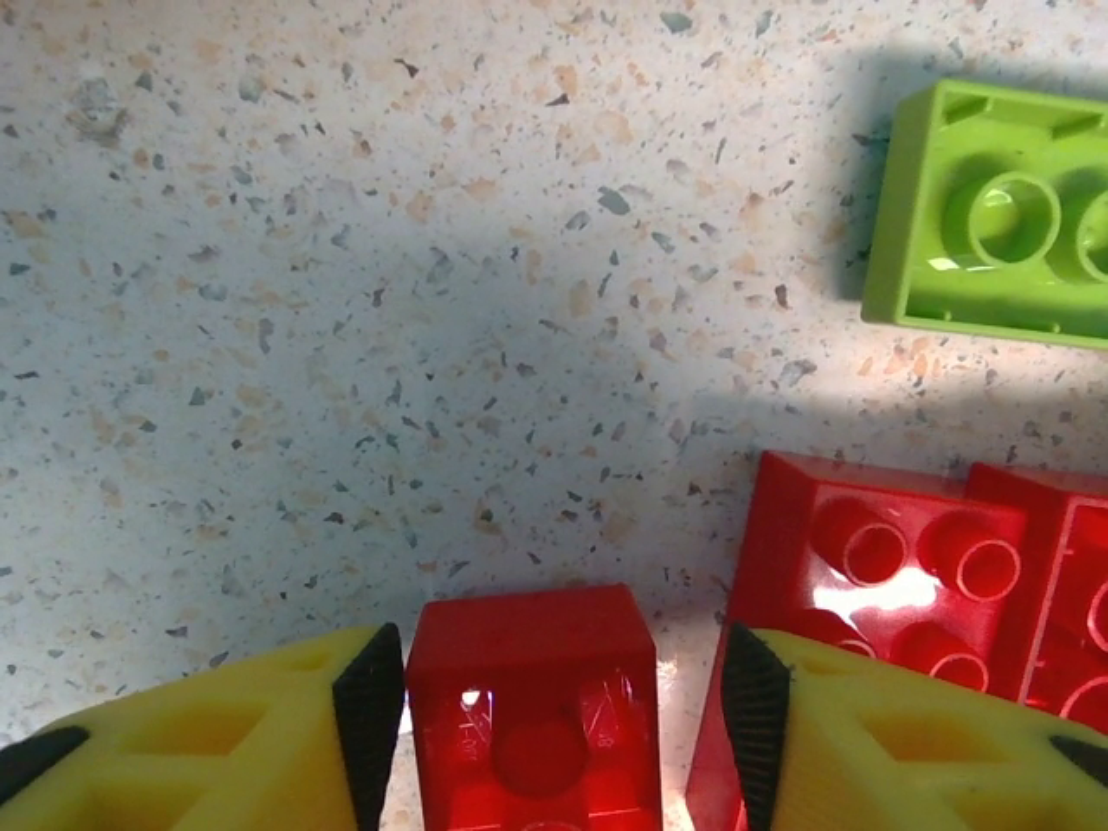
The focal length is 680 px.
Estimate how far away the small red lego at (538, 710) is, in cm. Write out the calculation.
Actual size ≈ 3.1 cm
Endpoints: (412, 716), (656, 706)
Apparent size = √((656 - 412)² + (716 - 706)²) = 244 px
Depth = focal length · actual size / apparent size = 680 · 3.1 / 244 = 8.6 cm
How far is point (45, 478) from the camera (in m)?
0.099
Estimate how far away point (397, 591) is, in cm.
10.6
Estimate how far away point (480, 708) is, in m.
0.085
